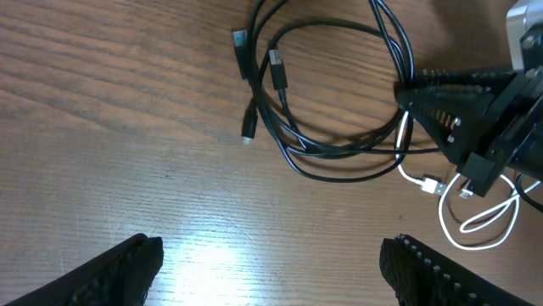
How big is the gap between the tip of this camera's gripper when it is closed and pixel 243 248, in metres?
0.17

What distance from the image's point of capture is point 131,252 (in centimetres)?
7.9

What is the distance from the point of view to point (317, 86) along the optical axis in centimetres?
25.3

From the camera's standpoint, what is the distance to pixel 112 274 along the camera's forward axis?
70 millimetres

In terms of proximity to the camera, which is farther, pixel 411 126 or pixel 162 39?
pixel 411 126

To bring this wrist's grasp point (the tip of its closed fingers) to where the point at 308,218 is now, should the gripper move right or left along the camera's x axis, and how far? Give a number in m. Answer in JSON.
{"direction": "right", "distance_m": 0.035}

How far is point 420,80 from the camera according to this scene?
10.13 inches

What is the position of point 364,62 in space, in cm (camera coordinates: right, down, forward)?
(8.6, -8.6, 26.0)

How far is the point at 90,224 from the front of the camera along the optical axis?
0.23m

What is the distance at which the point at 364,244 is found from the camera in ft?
0.94

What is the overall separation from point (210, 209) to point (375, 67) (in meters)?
0.20

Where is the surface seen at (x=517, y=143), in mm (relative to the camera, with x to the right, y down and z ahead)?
(156, -7, 175)

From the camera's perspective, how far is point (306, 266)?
0.905ft

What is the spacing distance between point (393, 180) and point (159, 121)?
0.759 ft

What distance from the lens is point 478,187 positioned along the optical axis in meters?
0.21

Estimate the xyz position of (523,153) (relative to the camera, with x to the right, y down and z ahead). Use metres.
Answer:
(0.175, 0.000, 0.191)

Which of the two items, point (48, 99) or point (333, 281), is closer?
point (48, 99)

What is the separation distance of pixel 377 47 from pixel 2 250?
0.36 m

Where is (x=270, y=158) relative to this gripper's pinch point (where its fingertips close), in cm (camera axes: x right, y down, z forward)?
(-0.2, -2.9, 15.8)

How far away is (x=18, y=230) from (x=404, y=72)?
363mm

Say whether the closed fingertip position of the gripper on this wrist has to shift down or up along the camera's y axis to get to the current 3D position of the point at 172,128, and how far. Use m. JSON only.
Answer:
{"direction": "up", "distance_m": 0.054}

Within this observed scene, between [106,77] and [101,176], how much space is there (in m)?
0.08

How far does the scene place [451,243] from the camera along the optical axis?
1.023 feet

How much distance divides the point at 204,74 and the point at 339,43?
0.414ft

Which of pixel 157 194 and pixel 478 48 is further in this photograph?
pixel 478 48
